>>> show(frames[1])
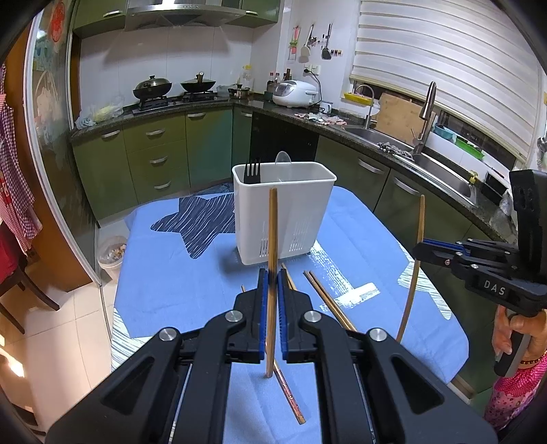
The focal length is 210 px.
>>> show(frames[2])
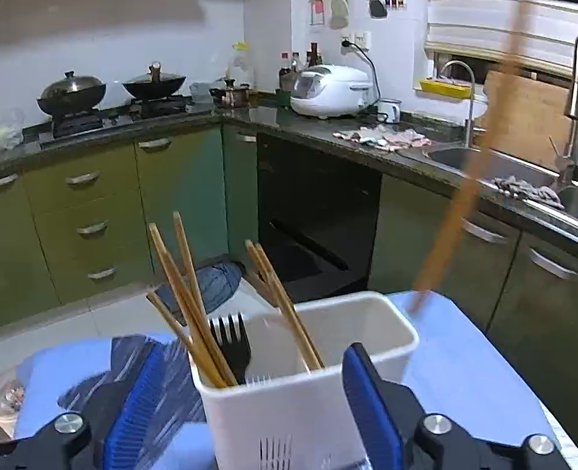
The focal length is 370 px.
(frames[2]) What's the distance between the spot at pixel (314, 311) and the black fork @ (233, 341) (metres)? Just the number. 0.061
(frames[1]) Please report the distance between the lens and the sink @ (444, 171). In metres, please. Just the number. 0.777
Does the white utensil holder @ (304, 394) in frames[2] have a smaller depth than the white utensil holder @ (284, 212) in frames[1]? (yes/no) yes
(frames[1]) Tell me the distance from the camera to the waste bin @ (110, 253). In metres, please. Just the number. 0.951
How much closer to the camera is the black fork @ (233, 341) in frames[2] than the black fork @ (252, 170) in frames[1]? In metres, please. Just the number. 0.055
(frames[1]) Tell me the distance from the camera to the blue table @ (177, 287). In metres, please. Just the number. 0.300
